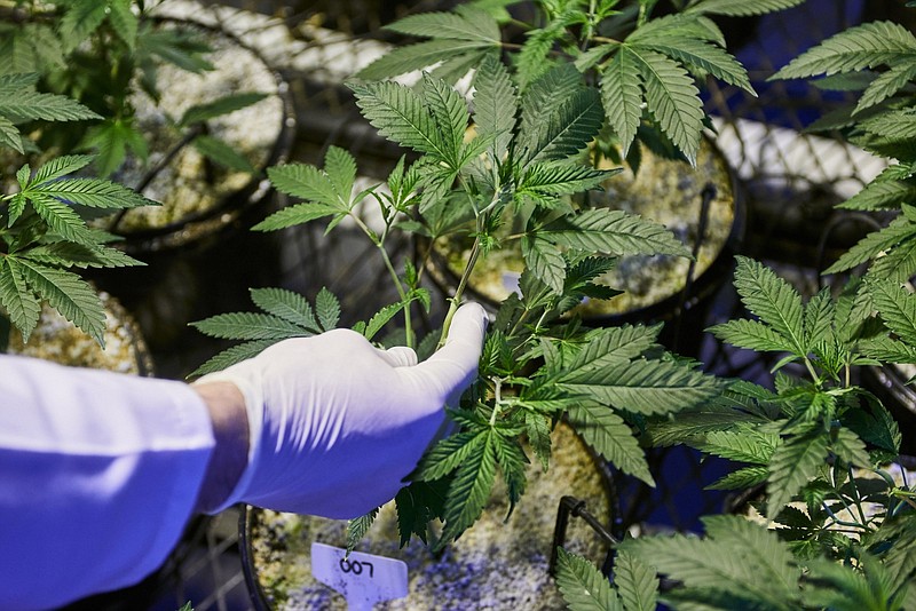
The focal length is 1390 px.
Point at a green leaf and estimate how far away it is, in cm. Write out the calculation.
Location: (644, 386)
Opposite edges: (559, 382), (720, 389)
Size in pixels = √((720 - 559)² + (389 - 382)²) = 161 px
Physical size ≈ 7.9 cm
Depth = focal length · physical size / size in pixels = 1390 · 7.9 / 161 = 68.2 cm
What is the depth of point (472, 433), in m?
0.692
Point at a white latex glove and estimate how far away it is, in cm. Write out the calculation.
Location: (346, 415)
Opposite edges: (218, 509), (481, 347)
Size in pixels = √((481 - 218)² + (509 - 347)²) = 309 px
Physical size ≈ 16.1 cm
Depth = focal length · physical size / size in pixels = 1390 · 16.1 / 309 = 72.4 cm
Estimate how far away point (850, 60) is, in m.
0.805
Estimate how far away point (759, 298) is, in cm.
73.4
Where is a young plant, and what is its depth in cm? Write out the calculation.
Location: (531, 319)
Opposite edges: (431, 77), (545, 466)
Size in pixels = √((545 - 431)² + (466 - 77)²) = 405 px
Physical size ≈ 21.5 cm
Depth = focal length · physical size / size in pixels = 1390 · 21.5 / 405 = 73.8 cm
